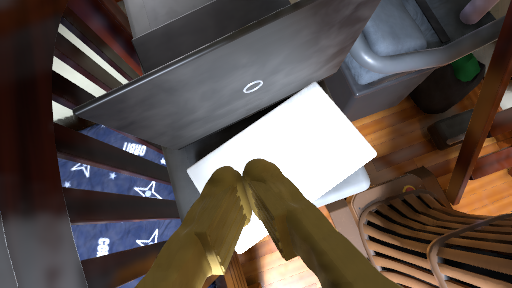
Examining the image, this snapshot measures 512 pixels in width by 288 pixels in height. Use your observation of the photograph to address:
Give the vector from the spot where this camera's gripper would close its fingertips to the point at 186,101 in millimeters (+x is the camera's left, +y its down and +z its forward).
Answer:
(69, -65, 152)

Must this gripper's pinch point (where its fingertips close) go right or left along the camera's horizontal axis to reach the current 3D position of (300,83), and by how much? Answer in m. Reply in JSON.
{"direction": "right", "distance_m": 0.073}

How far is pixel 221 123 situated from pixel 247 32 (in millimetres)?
219

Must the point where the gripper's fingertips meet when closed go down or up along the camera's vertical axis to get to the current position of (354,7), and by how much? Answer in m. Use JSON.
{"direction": "up", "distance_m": 0.152}

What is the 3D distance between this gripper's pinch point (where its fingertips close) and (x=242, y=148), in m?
0.286

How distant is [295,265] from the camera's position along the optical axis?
1209 millimetres

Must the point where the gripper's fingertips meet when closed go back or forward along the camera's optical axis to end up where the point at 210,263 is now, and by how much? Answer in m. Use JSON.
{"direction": "back", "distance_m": 0.034}

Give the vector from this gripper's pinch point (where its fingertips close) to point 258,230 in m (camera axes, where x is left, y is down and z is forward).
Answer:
(-0.008, 0.102, 0.254)

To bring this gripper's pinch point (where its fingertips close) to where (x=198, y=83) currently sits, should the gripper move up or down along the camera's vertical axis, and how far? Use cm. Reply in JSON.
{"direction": "up", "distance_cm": 7.8}

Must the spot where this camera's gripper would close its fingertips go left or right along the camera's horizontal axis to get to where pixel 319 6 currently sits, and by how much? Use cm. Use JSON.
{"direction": "right", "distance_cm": 5.8}

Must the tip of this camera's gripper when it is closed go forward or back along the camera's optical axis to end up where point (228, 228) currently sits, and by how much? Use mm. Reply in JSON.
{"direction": "back", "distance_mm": 25}

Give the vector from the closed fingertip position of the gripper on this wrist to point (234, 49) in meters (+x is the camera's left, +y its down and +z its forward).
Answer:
(0.014, -0.101, 0.098)

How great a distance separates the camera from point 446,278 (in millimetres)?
610

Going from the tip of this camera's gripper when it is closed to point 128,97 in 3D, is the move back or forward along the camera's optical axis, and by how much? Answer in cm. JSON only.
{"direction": "forward", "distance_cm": 9.1}

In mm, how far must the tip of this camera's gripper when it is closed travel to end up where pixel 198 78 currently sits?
150

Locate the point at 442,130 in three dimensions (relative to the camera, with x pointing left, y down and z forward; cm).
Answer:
(-81.7, -5.9, 119.7)

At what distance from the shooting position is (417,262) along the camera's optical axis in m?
0.714

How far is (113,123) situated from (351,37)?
286 millimetres

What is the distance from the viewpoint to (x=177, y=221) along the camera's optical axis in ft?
2.915

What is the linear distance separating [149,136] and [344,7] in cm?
25.4
